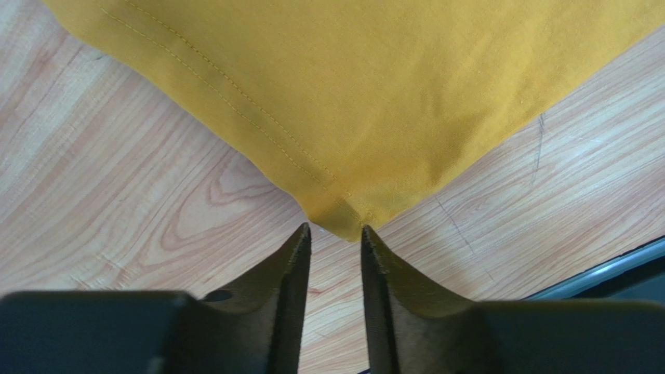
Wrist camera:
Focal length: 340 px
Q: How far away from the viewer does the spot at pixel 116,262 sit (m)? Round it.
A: 0.18m
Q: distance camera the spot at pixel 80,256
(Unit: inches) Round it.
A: 7in
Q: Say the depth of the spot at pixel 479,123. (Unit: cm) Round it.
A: 13cm
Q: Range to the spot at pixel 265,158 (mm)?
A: 144mm
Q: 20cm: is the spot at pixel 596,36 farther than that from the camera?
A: no
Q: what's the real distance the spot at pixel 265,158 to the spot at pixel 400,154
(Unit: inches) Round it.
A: 2in
